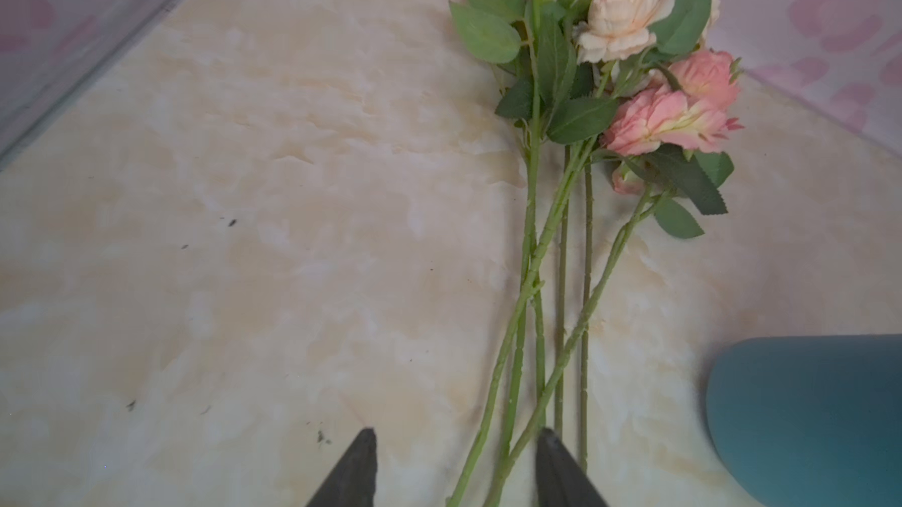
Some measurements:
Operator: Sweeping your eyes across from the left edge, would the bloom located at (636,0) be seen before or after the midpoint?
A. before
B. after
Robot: B
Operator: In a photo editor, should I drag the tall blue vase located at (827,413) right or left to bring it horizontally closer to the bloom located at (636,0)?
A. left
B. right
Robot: A
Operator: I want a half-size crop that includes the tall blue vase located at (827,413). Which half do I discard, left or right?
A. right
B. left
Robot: B
